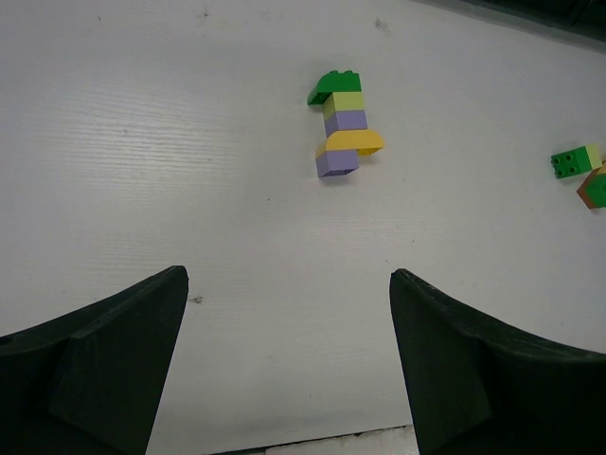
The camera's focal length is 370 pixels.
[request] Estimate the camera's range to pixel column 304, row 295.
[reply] 36.1 cm
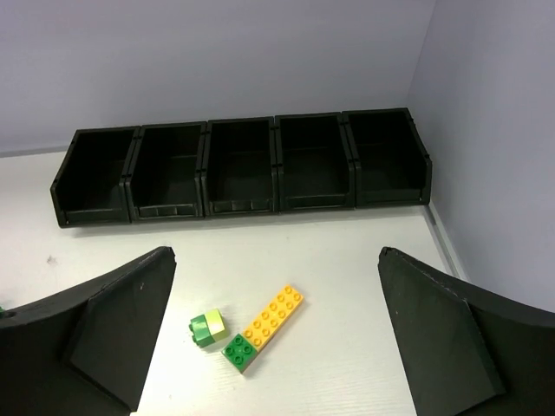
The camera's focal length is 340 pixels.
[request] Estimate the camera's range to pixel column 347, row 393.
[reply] 41.2 cm
